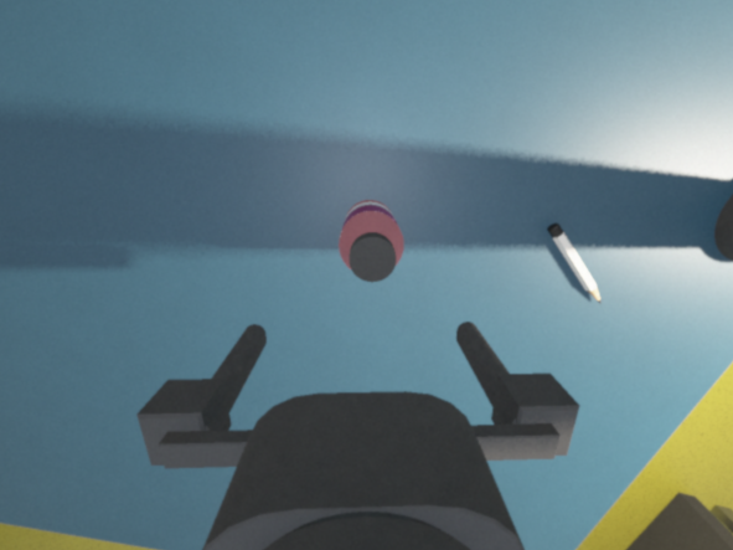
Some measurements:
What's the depth to the pencil at pixel (573, 260)? Use a full sentence.
Seen from the camera, the pencil at pixel (573, 260) lies at a depth of 301 millimetres.
Which has the larger distance to the camera, the bottle at pixel (371, 246) or the point at (573, 536)? Use a full sentence.
Comparing how far the bottle at pixel (371, 246) and the point at (573, 536) are from the camera, the farther is the point at (573, 536).
Looking at this photo, what's the depth of the point at (527, 500)? Use a full sentence.
The point at (527, 500) appears at a camera distance of 435 millimetres.
Let me know the depth of the point at (485, 112). Use a full sentence.
The z-distance from the camera to the point at (485, 112) is 264 millimetres.
From the camera's point of view, is the point at (29, 234) more than 100 millimetres away? Answer yes or no.
Yes.
